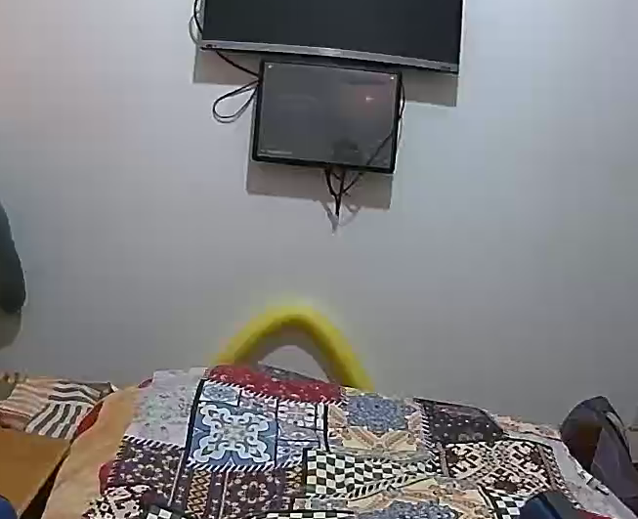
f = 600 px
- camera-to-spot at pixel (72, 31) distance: 1.65 metres.
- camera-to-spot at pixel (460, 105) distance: 1.73 metres.
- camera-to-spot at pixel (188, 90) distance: 1.69 metres.
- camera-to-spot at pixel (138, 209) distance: 1.73 metres.
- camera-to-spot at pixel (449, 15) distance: 1.62 metres.
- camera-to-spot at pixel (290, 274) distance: 1.78 metres.
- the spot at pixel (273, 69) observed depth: 1.62 metres.
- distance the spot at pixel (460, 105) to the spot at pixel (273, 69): 0.56 metres.
